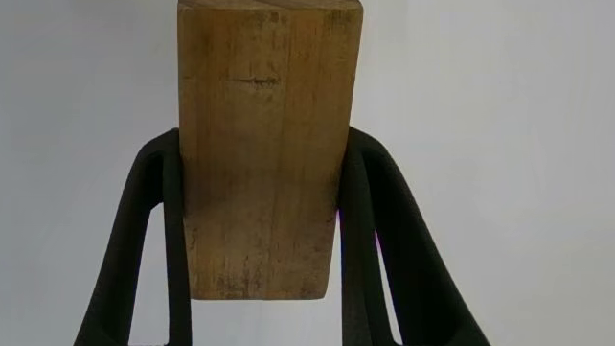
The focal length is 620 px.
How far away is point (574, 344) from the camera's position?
1.161ft

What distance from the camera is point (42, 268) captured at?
253mm

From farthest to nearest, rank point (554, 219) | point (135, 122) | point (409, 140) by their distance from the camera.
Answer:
1. point (554, 219)
2. point (409, 140)
3. point (135, 122)

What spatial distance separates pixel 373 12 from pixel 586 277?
0.181m

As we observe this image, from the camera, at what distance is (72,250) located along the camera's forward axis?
10.01 inches

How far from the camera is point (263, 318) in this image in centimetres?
29.2

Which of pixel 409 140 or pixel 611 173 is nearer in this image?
pixel 409 140

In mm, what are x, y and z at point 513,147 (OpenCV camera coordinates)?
(91, -12, 301)

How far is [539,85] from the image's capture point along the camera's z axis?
0.964 feet

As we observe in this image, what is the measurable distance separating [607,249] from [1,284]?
0.292 meters

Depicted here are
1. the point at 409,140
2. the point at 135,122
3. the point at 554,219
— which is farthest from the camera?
the point at 554,219

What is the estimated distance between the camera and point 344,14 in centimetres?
10.8

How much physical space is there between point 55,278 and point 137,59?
10.3 cm

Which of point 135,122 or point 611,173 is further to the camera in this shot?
point 611,173

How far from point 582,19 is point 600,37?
0.042 ft

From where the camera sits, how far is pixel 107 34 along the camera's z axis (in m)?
0.230

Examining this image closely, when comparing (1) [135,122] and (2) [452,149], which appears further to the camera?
(2) [452,149]

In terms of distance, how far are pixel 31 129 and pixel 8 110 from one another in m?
0.012

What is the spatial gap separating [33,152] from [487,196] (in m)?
0.205

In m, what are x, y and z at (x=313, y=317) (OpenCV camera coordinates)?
(0.001, 0.069, 0.300)

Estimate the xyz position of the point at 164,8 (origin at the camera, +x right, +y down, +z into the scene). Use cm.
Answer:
(-5.6, -6.4, 23.3)

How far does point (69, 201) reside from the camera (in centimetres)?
24.7

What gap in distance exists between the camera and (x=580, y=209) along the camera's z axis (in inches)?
12.75
